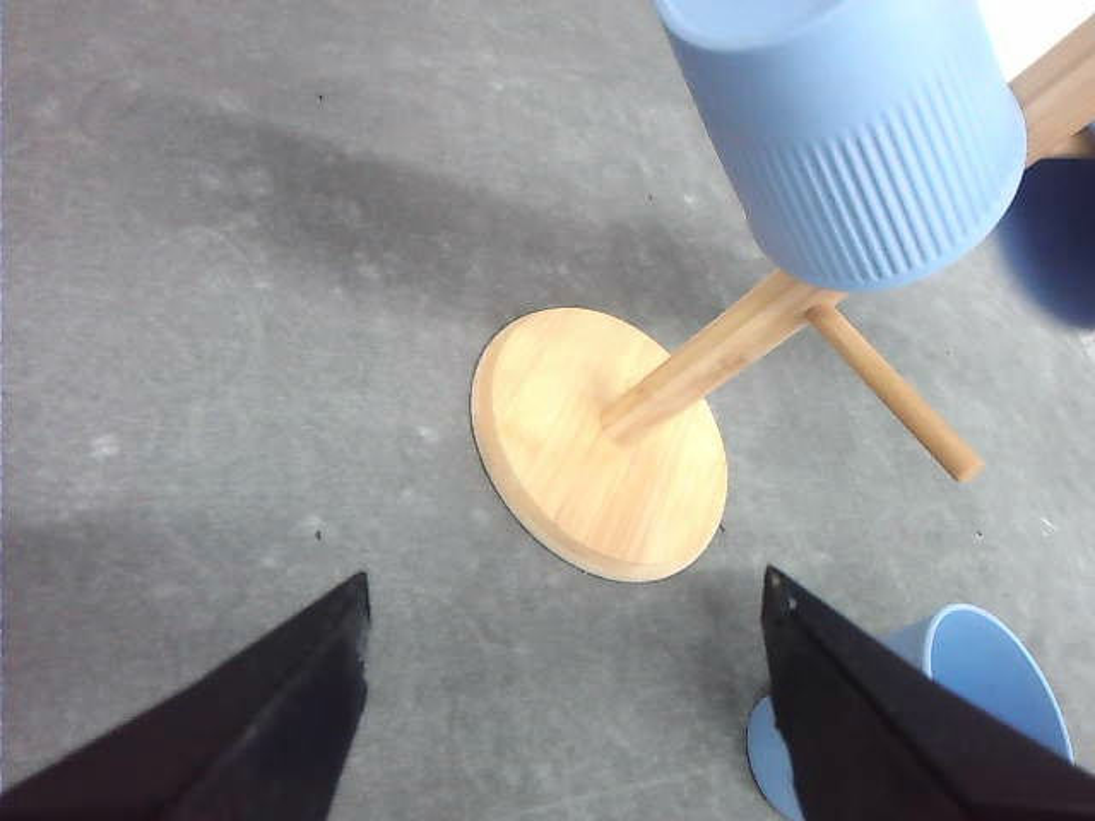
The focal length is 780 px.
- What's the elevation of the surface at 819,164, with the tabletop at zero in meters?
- ~0.21 metres
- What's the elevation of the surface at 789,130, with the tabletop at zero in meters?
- ~0.21 metres
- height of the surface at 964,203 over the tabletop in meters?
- ~0.22 metres
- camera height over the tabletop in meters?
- ~0.29 metres
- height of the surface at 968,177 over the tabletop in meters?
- ~0.23 metres
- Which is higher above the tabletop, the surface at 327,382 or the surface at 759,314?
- the surface at 759,314
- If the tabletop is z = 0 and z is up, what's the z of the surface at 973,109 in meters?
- ~0.24 metres
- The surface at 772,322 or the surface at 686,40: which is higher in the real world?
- the surface at 686,40
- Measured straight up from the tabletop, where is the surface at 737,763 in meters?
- ~0.00 metres
